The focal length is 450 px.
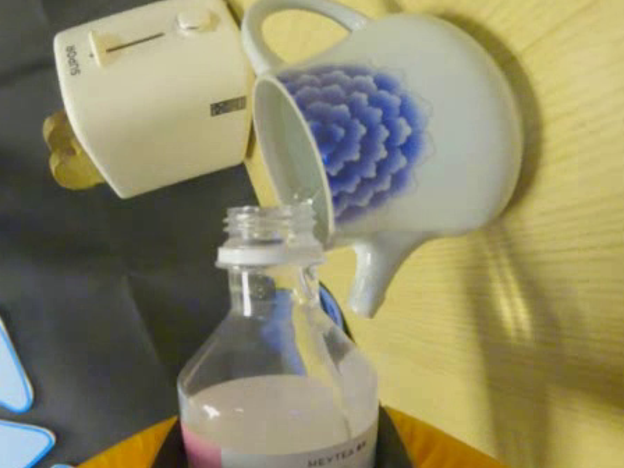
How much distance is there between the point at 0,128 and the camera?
19.28 inches

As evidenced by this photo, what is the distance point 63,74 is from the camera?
0.904 ft

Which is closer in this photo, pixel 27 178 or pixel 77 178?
pixel 77 178

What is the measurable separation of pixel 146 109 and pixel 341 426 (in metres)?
0.281

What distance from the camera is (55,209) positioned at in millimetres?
489

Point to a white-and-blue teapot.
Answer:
(397, 137)

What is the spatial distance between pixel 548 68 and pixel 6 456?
26.44 inches

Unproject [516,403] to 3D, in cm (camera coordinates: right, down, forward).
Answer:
(10.2, 9.3, 18.8)

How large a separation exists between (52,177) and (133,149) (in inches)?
9.50

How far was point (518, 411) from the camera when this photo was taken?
0.611ft

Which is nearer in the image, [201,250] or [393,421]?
[393,421]

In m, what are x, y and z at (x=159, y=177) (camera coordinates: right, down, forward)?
(-0.156, -0.066, 0.435)

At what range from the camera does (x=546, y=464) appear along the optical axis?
171 mm

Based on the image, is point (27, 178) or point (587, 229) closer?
point (587, 229)

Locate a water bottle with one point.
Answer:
(280,445)

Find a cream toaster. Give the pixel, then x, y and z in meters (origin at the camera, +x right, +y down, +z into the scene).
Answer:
[148,92], at (-0.116, -0.116, 0.290)

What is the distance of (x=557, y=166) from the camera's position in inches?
4.93

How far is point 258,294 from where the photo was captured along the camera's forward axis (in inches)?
4.62

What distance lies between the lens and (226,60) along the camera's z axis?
302mm

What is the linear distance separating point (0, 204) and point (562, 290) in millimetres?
597
